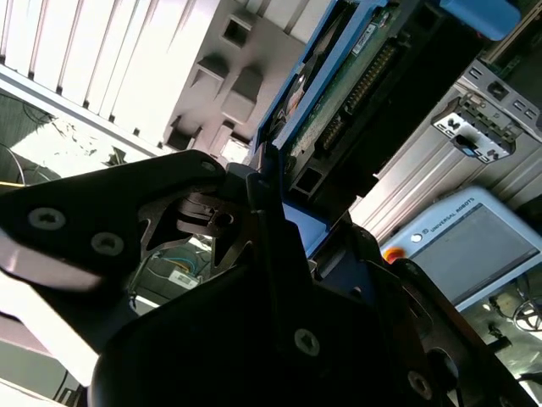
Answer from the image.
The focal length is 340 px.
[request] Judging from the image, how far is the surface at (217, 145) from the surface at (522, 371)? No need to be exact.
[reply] Roughly 2.60 m.
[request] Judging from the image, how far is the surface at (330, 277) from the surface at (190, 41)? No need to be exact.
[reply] Roughly 0.42 m.
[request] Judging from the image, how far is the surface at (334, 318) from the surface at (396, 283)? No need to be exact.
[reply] Roughly 0.03 m.
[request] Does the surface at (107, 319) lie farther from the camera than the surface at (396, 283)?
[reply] Nope.
